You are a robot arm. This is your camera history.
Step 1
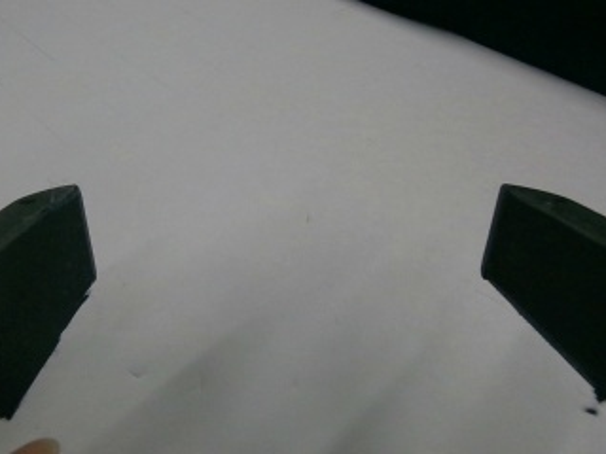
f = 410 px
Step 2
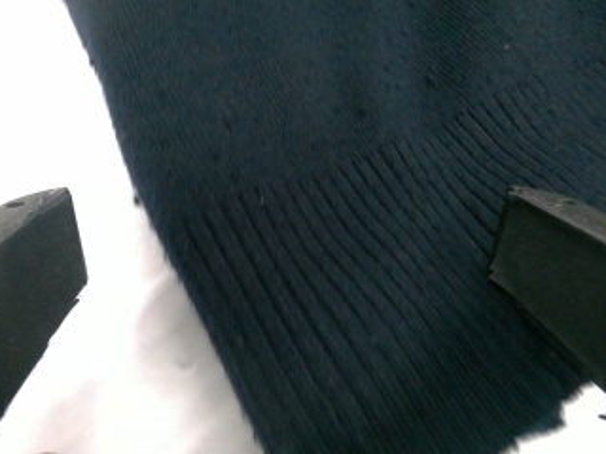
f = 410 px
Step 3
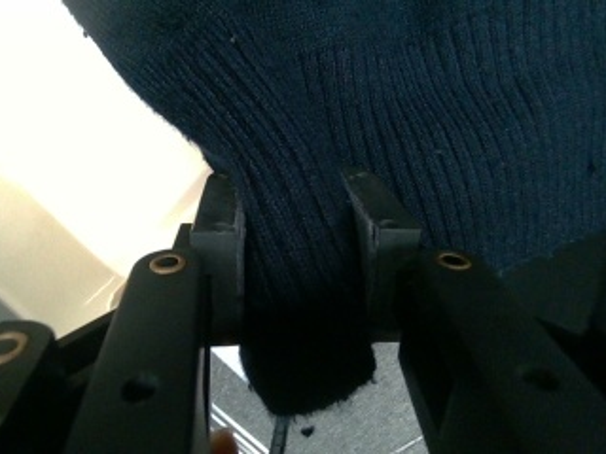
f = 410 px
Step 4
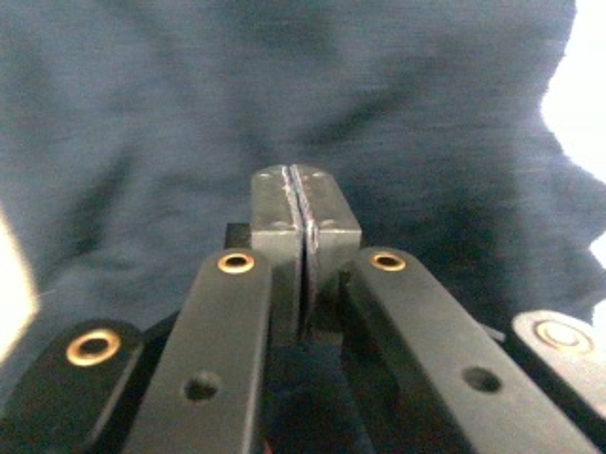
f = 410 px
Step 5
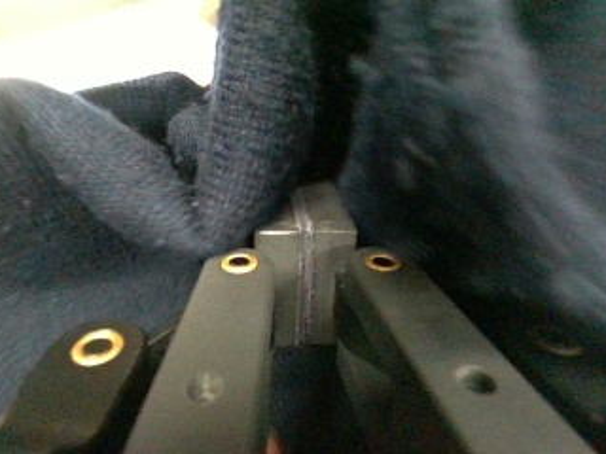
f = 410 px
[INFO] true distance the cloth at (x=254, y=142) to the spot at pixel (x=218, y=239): 2.4 cm
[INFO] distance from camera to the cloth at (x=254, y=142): 8.9 cm
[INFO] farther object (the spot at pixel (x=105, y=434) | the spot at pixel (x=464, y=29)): The spot at pixel (x=464, y=29)
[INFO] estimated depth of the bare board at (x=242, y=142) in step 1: 18.0 cm
